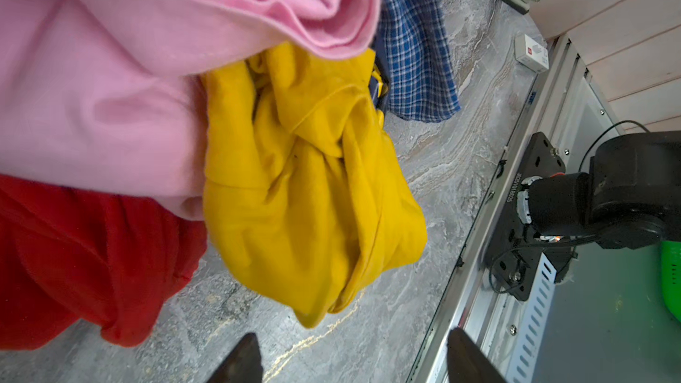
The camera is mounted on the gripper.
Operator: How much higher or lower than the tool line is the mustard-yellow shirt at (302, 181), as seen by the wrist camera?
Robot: up 3.1 cm
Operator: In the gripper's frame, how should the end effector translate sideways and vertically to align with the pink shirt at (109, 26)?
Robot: left 6.3 cm, up 8.2 cm
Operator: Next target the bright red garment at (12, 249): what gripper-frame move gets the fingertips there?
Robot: left 14.2 cm, up 0.0 cm, forward 4.3 cm
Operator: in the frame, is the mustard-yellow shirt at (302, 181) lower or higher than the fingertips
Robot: higher
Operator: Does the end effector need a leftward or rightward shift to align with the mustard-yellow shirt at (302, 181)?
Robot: left
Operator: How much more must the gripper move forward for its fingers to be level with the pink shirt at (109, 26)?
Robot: 2.8 cm
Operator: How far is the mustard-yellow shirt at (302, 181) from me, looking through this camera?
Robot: 11.6 cm
